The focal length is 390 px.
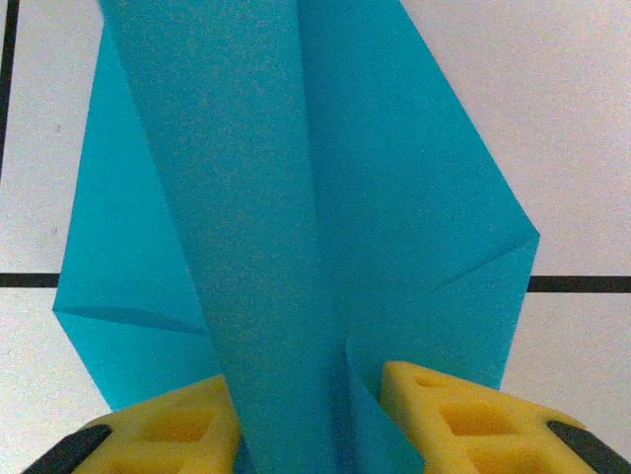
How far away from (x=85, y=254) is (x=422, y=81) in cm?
9.8

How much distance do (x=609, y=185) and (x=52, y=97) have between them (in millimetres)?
152

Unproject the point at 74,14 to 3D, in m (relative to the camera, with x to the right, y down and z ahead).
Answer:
(-0.072, -0.067, 0.115)

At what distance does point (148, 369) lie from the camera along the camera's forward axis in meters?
0.097

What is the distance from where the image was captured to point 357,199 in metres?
0.091

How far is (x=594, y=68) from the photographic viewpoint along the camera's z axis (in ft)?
0.321

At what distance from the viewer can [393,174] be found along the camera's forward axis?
0.302ft

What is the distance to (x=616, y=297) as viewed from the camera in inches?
3.58

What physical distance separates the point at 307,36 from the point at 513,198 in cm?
6.3

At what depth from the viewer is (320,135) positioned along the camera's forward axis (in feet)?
0.299

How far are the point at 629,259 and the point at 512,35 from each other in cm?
6.3

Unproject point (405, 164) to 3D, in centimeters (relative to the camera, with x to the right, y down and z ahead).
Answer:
(2.1, -1.8, 9.2)

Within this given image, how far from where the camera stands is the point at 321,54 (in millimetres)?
92

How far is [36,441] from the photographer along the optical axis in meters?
0.100

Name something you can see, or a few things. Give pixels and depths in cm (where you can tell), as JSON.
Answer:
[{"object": "paper plane", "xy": [296, 177]}, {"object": "bench", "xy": [582, 148], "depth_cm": 9.6}]

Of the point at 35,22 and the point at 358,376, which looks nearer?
the point at 358,376

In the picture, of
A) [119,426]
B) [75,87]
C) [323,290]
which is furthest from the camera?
[75,87]

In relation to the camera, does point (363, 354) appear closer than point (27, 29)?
Yes
